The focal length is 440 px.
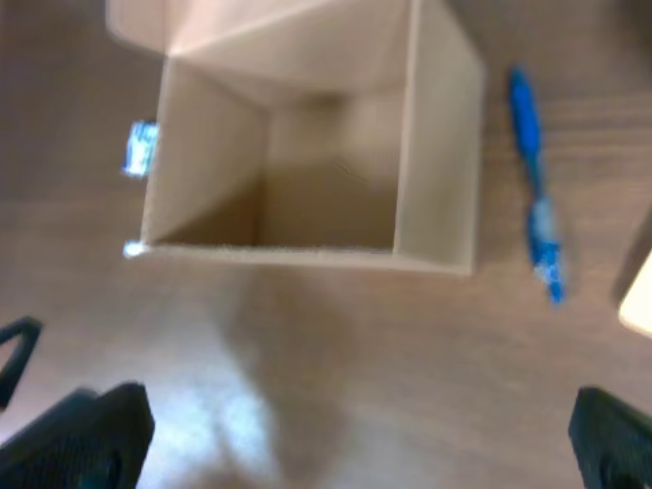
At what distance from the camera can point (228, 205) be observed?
0.352 m

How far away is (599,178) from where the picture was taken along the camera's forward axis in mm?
230

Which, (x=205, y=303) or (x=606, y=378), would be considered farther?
(x=205, y=303)

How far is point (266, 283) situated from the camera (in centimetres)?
36.8

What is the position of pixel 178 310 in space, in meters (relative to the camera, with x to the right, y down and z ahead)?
(-0.139, 0.063, 0.432)

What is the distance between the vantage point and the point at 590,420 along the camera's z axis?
0.274 ft

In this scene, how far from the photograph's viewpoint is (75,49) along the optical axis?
0.629 m

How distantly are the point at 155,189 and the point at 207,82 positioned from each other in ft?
0.298

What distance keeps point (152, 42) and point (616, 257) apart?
1.044 feet

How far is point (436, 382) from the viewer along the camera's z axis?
0.897ft

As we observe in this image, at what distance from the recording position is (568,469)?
8.83 inches

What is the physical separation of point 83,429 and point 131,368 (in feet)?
1.411

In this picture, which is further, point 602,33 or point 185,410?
point 185,410

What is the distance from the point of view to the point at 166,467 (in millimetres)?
417

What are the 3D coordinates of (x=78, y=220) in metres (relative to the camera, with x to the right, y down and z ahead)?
(-0.302, -0.029, 0.565)

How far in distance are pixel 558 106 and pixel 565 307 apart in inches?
4.61
